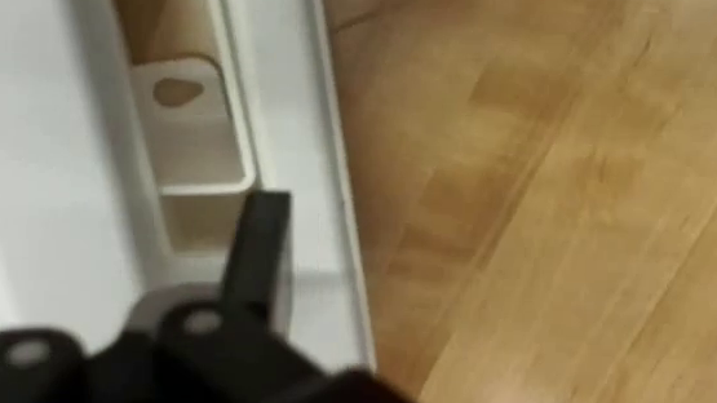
The picture puts pixel [548, 318] at a depth of 28.1cm.
The camera sees pixel [140, 366] at a depth of 11.4cm.
From where the picture was taken, pixel [501, 209] is about 26.3cm away.
